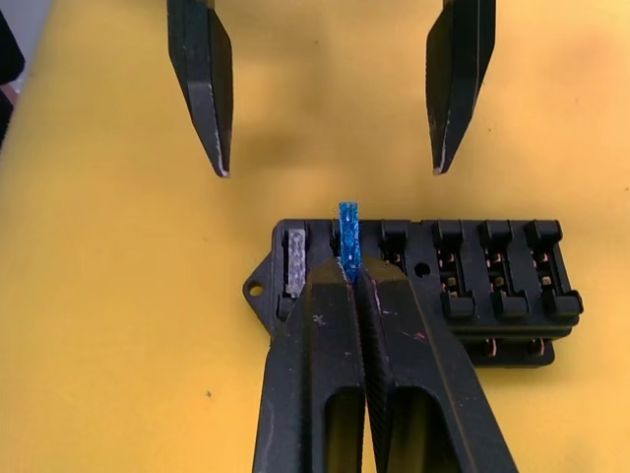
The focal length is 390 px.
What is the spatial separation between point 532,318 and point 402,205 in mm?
60

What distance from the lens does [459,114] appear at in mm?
115

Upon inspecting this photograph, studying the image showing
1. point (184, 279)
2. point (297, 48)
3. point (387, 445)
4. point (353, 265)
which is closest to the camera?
point (387, 445)

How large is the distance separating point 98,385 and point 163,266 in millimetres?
42

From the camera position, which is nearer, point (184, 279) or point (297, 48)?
point (184, 279)

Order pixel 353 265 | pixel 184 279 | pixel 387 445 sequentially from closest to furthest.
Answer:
pixel 387 445, pixel 353 265, pixel 184 279

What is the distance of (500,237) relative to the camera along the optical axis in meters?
0.108

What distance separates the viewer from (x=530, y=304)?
0.102m

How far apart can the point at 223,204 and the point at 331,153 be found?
1.88 inches

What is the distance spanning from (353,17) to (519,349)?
0.556ft

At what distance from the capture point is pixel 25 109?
6.69 inches

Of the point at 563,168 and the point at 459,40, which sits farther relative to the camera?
the point at 563,168

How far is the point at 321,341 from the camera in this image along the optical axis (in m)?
0.062

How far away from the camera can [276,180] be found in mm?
150

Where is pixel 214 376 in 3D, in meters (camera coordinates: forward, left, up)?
(0.120, 0.030, -0.045)

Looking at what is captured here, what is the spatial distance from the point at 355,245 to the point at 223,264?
0.185ft

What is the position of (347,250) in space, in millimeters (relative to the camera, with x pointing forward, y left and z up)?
(96, -9, -4)

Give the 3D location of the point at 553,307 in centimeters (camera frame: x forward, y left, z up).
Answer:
(9.9, -6.3, -1.9)

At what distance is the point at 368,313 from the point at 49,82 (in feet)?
0.621

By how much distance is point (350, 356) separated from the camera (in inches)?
2.37

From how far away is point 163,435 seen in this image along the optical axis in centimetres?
11.3

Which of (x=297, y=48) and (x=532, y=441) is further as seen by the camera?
(x=297, y=48)

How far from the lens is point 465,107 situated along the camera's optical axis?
11.4 cm
